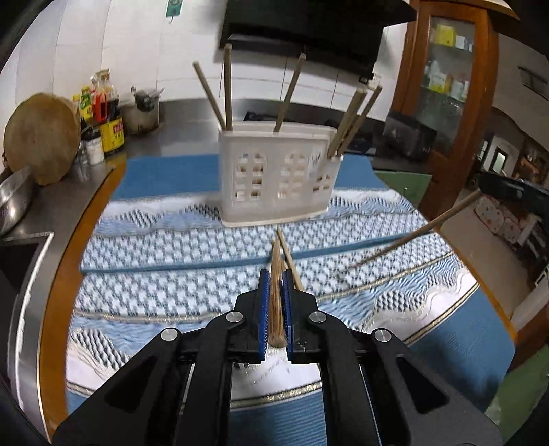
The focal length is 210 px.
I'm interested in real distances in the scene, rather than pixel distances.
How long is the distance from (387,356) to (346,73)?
4.552 ft

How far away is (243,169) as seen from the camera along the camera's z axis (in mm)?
266

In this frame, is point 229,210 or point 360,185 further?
point 360,185

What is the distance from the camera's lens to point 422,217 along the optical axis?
41.8 centimetres

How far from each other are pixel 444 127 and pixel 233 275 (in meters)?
1.468

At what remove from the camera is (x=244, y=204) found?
0.995 ft

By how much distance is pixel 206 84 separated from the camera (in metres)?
0.194

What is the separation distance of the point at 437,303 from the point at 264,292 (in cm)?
31.2

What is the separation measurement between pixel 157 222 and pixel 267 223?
7.00 inches

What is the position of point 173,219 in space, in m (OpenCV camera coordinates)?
(-0.164, -0.005, 0.309)

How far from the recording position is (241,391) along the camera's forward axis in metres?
0.146

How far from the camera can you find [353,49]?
0.834 metres

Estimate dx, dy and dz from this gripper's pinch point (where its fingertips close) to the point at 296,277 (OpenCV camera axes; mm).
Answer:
(25, 34, 128)

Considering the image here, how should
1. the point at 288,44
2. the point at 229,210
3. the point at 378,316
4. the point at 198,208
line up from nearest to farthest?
the point at 378,316
the point at 229,210
the point at 198,208
the point at 288,44

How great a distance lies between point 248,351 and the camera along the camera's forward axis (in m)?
0.065

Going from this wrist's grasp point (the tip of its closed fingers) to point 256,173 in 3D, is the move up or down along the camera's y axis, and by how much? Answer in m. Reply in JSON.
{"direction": "up", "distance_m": 0.099}

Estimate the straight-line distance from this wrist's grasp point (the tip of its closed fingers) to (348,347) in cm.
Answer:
7.4

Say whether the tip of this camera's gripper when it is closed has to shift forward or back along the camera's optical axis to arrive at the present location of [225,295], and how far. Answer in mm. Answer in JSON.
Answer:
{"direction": "forward", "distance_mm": 97}

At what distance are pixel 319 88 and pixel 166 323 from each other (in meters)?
1.274

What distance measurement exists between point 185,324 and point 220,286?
6.3 centimetres

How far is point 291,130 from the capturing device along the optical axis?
31.5 centimetres

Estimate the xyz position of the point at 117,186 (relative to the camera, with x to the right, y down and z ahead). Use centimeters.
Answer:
(-34.3, -7.6, 35.8)

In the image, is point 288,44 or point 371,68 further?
point 371,68

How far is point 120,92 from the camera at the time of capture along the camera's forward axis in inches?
26.89

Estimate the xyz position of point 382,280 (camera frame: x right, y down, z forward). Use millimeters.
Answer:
(154, 86, 273)

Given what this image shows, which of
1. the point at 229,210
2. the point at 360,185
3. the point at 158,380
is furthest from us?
the point at 360,185

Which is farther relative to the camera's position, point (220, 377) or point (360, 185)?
point (360, 185)
